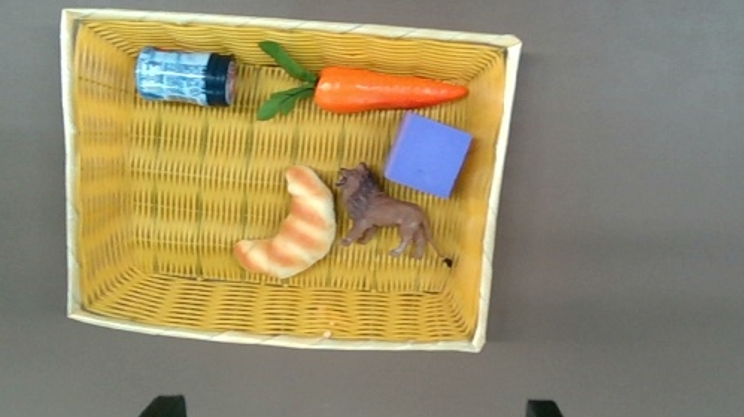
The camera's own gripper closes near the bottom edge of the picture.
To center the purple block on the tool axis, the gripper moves 39 millimetres right and 64 millimetres up.
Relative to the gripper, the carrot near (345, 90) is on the left.
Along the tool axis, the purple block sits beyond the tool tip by 357 millimetres.
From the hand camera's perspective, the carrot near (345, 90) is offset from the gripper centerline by 120 millimetres up.
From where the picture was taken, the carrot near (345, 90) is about 528 millimetres away.
